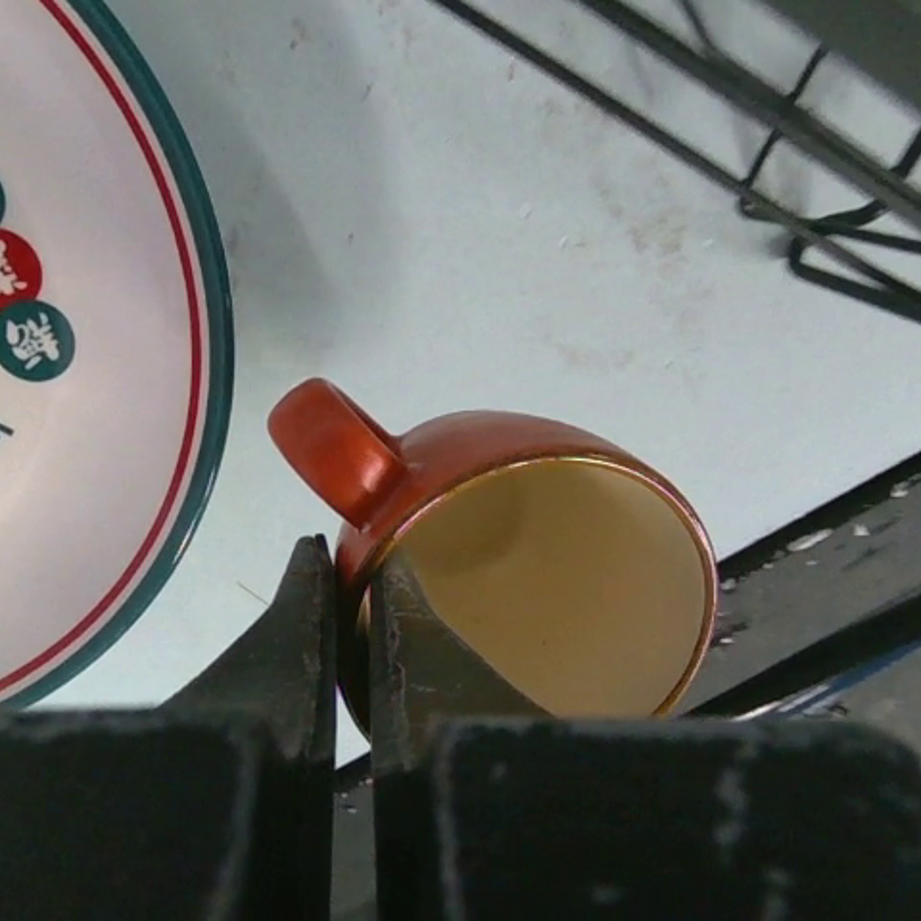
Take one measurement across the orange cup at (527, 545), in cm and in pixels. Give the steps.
Physical size ≈ 6.1 cm
Edge pixels: (337, 555), (707, 536)
Size in pixels = √((707 - 337)² + (555 - 536)²) = 370 px
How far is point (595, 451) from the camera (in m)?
0.13
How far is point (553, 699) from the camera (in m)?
0.15
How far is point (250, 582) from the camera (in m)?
0.23
